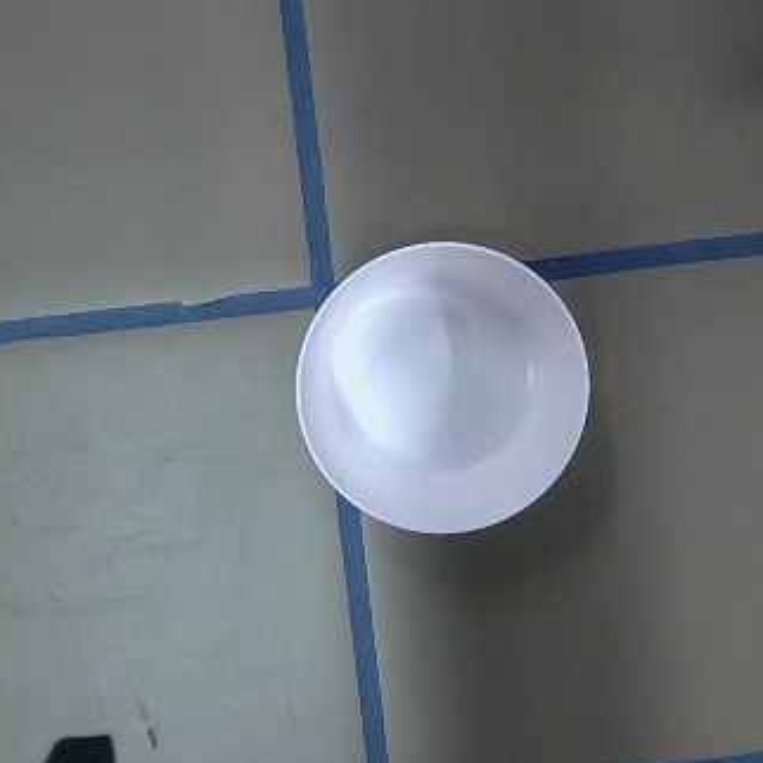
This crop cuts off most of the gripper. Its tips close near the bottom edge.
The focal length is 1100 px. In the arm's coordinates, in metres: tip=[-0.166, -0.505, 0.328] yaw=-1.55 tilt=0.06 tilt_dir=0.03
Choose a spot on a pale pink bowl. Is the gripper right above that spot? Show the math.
Pale pink bowl: pixel (441, 387)
Going straight down, the gripper lands at: (394, 448)
Error right in the image ≈ 0.023 m
Error up in the image ≈ 0.028 m
Image right, in the arm's axes = (cos(yaw), sin(yaw)) = (cos(-1.55), sin(-1.55)) = (0.021, -1.000)
Image up, in the arm's axes = (-sin(yaw), cos(yaw)) = (1.000, 0.021)
Move = error right · image right + error up · image up = 0.023 · (0.021, -1.000) + 0.028 · (1.000, 0.021) = (0.028, -0.022) m
New position = tip + move = (-0.166, -0.505) + (0.028, -0.022) = (-0.138, -0.527) m
Length of the move = √(0.028² + (-0.022)²) = 0.036 m
Lined up (within 0.02 m)? 0.036 ≥ 0.02, so no
